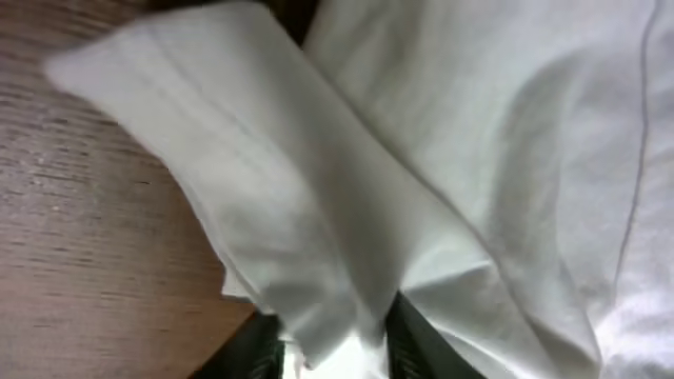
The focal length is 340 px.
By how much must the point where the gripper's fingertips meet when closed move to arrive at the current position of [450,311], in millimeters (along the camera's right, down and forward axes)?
(33, 1, 3)

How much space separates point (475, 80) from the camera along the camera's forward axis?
0.068 metres

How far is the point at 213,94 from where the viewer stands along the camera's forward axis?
0.200ft

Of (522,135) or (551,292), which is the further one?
(551,292)

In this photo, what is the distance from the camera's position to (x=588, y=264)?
0.322 feet

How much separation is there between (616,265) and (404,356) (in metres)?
0.074

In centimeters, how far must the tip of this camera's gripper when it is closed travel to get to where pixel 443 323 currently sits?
3.3

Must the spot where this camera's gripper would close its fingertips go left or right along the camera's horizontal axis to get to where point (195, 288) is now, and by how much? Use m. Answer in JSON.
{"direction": "left", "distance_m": 0.037}

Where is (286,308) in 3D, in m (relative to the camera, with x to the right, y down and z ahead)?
(-0.013, 0.030, 0.085)

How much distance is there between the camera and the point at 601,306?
110mm

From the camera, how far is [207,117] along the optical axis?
0.063 meters

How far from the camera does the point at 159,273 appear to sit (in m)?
0.087

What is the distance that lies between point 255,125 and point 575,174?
2.98 inches

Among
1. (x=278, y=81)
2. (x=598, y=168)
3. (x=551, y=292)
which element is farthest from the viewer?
(x=551, y=292)

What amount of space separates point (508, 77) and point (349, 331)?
0.235 ft

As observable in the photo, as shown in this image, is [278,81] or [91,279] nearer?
[278,81]

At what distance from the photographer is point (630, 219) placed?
9.1cm

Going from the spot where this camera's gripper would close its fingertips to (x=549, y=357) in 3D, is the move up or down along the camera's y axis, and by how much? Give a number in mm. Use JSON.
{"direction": "down", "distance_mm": 24}

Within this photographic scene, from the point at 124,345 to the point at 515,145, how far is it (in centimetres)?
12.1

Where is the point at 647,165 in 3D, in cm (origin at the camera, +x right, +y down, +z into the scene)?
(7.5, -0.6, 8.3)

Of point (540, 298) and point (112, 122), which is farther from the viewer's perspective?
point (540, 298)

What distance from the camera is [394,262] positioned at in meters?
0.086

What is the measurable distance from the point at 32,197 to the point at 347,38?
0.073 metres

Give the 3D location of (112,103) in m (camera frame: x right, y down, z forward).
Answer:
(-0.040, -0.015, 0.060)

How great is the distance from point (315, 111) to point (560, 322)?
0.106 meters

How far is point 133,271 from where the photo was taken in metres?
0.086

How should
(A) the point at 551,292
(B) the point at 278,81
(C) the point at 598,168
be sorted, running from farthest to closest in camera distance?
1. (A) the point at 551,292
2. (C) the point at 598,168
3. (B) the point at 278,81
